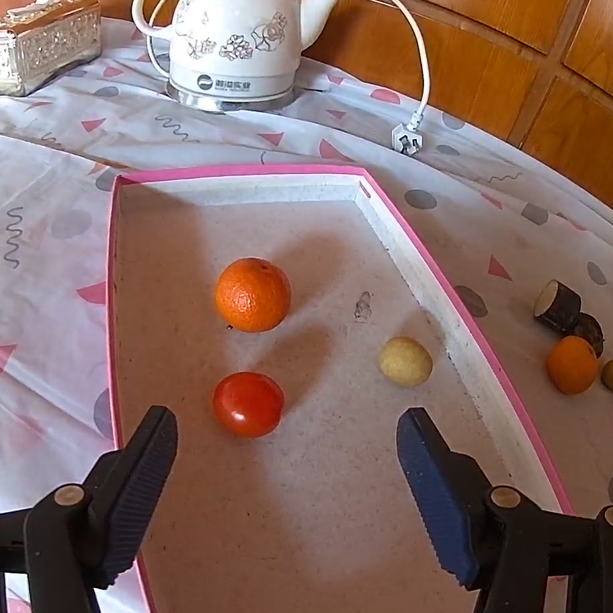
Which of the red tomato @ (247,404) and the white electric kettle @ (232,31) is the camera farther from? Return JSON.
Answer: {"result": "white electric kettle"}
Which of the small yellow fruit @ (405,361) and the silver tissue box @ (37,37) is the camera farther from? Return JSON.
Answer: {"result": "silver tissue box"}
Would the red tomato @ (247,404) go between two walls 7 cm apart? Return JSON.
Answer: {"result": true}
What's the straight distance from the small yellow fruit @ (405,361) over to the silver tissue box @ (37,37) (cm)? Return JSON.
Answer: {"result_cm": 52.9}
